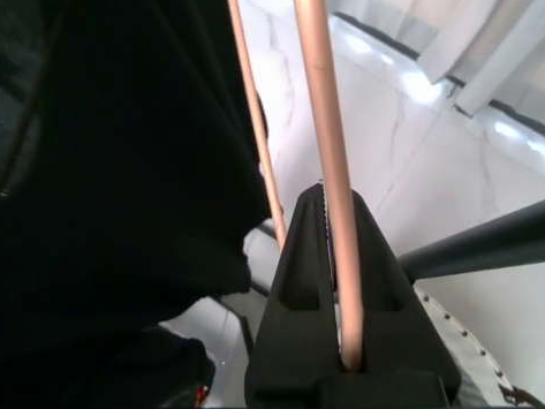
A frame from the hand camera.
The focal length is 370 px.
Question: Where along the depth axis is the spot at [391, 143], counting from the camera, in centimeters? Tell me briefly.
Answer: The distance between the lens and the spot at [391, 143] is 108.3 centimeters.

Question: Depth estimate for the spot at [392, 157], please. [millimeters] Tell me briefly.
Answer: The estimated depth of the spot at [392, 157] from the camera is 1072 millimeters.

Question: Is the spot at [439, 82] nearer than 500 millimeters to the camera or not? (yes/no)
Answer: no

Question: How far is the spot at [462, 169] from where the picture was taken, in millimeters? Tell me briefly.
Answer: The depth of the spot at [462, 169] is 1054 millimeters.

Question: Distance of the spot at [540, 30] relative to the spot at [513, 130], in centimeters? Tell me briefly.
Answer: The distance separating the spot at [513, 130] and the spot at [540, 30] is roughly 37.5 centimeters.

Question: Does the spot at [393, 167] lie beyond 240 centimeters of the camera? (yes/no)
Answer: no

